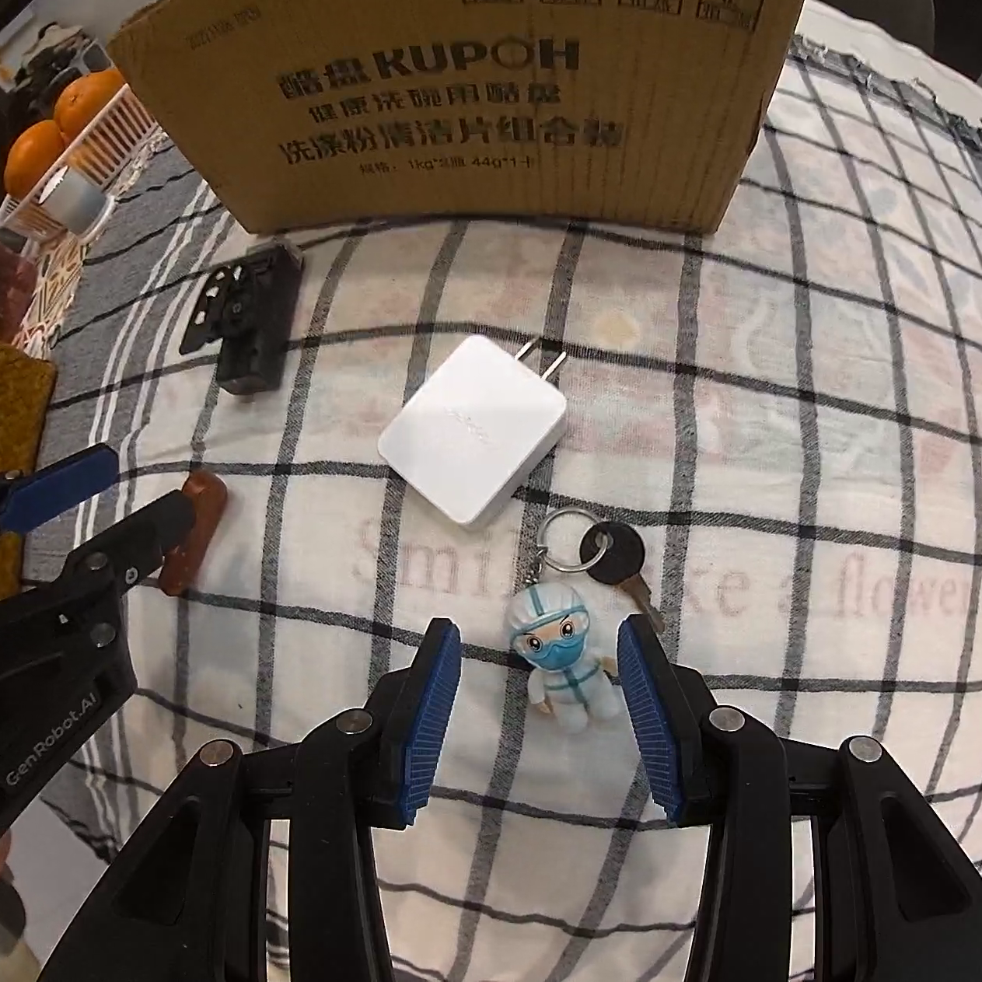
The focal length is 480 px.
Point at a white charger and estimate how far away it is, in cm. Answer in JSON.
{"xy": [484, 418], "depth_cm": 15.0}
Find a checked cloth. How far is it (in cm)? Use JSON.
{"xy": [850, 415], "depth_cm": 16.5}
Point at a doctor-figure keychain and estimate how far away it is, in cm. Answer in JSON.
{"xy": [544, 618], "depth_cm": 13.8}
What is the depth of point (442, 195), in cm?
16.8
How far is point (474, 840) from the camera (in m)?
0.152
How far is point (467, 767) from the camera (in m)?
0.157
